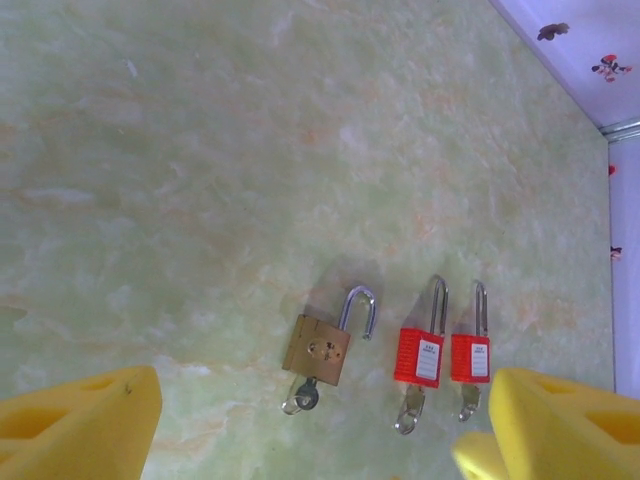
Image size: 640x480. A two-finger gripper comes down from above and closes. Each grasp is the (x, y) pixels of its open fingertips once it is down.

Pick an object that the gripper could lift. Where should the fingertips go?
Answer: [[264, 352], [350, 357]]

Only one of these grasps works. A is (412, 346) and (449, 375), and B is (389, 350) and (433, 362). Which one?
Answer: B

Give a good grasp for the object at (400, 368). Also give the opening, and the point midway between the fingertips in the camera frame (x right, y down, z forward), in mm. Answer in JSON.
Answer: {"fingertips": [[376, 369], [441, 366]], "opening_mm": 87, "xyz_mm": [81, 113, 347]}

